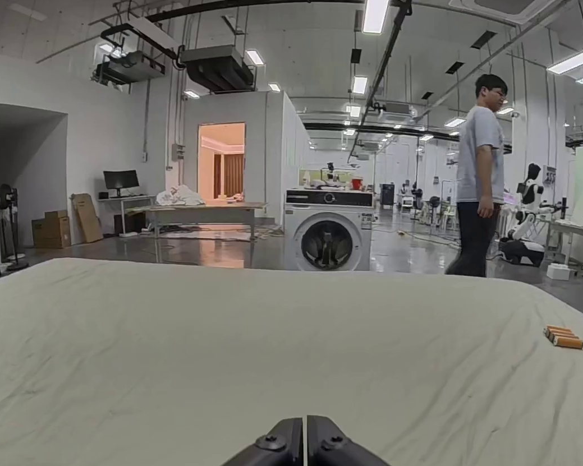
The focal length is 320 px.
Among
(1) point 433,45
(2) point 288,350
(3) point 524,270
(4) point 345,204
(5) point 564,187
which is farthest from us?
(1) point 433,45

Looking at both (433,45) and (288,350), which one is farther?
(433,45)

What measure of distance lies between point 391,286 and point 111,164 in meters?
6.51

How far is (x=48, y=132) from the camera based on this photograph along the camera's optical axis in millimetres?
4586

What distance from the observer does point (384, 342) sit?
0.55 m

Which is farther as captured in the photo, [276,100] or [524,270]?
[276,100]

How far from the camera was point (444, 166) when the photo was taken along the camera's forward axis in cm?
748.8

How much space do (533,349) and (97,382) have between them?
789 millimetres

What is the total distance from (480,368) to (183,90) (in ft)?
25.50

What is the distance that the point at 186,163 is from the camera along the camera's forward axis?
23.515ft

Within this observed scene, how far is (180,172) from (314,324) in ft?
23.27

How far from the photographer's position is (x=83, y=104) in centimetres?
486.9

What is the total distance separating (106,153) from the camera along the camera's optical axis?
5.63m

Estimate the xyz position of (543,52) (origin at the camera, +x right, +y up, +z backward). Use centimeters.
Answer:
(545.4, 437.3, -497.8)

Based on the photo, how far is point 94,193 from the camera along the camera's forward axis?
5.38 m

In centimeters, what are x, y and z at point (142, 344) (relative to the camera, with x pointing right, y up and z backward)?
(-27.8, -19.5, -52.2)

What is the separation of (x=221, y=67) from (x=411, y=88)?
548.6cm

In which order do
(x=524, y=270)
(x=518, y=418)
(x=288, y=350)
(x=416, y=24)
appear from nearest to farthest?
(x=518, y=418) < (x=288, y=350) < (x=524, y=270) < (x=416, y=24)

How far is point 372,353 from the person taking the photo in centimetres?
50.8

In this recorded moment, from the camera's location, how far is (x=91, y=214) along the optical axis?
5.12 m

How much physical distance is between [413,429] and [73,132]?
6323 mm

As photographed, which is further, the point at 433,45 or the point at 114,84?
the point at 433,45

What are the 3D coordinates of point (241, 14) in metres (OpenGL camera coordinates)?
(-1.229, 5.230, -6.480)
